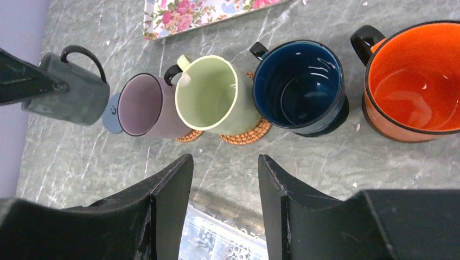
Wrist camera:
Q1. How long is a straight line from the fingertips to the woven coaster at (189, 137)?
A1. Around 24.7 cm, I'd say.

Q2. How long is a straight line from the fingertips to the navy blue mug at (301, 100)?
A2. Around 19.0 cm, I'd say.

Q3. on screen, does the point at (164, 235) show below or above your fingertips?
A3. The point at (164, 235) appears below the fingertips in the image.

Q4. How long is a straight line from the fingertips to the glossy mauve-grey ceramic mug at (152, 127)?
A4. Around 18.4 cm, I'd say.

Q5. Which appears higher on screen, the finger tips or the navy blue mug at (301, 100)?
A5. The navy blue mug at (301, 100) is higher in the picture.

